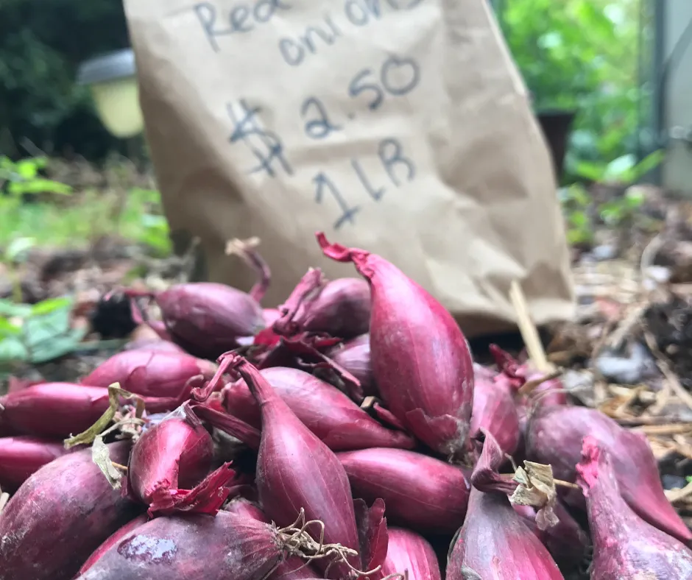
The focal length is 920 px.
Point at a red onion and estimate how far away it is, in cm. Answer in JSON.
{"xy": [414, 352], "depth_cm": 31.5}
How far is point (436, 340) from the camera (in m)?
0.32
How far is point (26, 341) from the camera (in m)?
0.42
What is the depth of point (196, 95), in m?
0.42
